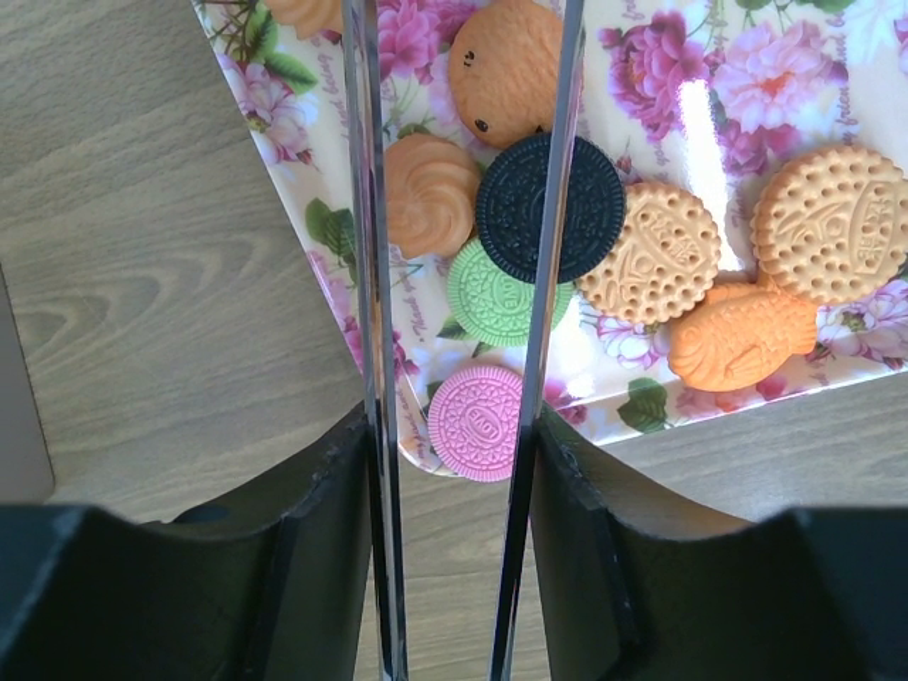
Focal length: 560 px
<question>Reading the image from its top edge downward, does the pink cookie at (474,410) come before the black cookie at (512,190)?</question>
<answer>no</answer>
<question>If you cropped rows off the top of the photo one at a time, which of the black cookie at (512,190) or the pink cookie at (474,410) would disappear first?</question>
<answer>the black cookie</answer>
